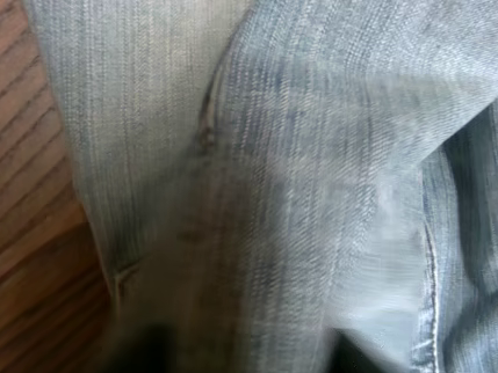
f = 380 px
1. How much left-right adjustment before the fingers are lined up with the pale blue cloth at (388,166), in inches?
1.4 inches right.
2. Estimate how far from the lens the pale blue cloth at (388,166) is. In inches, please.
3.8 inches.
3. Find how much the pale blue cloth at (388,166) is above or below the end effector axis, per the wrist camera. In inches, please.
1.6 inches up.
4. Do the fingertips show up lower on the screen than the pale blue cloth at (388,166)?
Yes.
